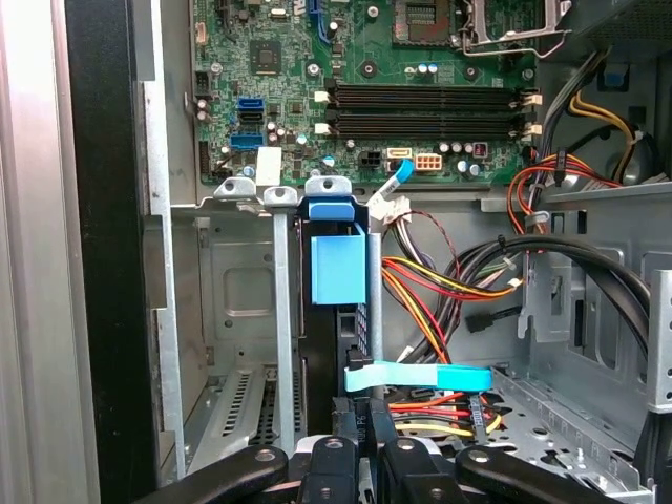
Q1. Is the point at column 131, row 190 nearer to the point the photo was taken from than the disk located at column 338, row 316? Yes or no?
A1. yes

Q2. What is the direct line distance between the disk located at column 338, row 316 and the point at column 335, row 287?
A2. roughly 0.013 metres

Q3. How distant is the point at column 580, row 403 from the point at column 57, row 310?
A3. roughly 0.367 metres

Q4. dist the point at column 192, row 297 to the point at column 251, row 436?
A4. roughly 0.109 metres

